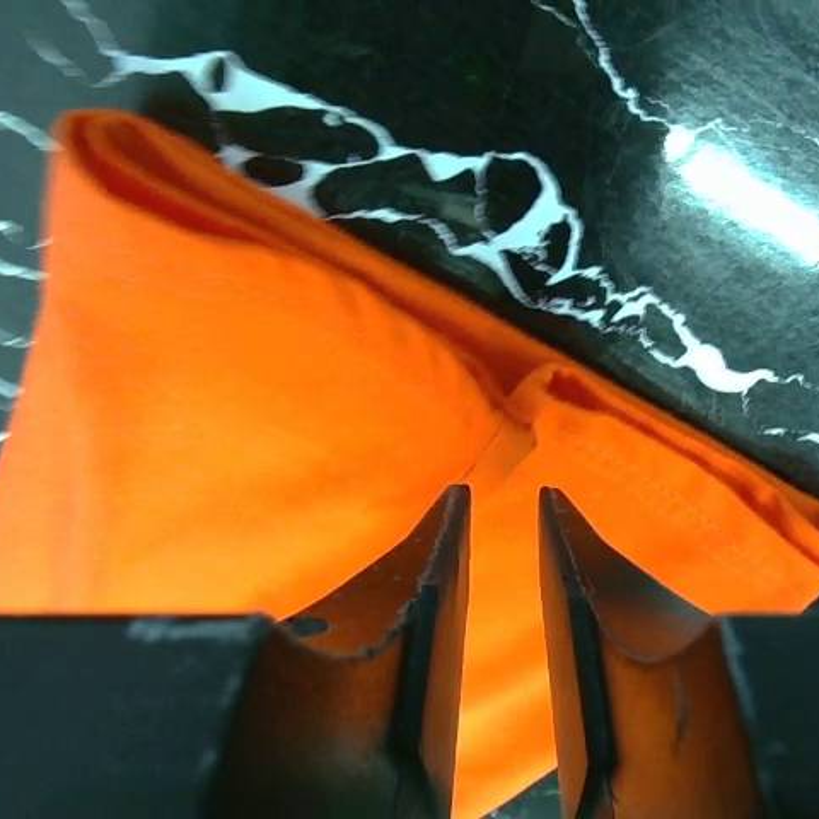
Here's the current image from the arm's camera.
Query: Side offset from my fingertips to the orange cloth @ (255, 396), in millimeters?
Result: 61 mm to the left
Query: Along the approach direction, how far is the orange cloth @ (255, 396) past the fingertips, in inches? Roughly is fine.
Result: 1 in
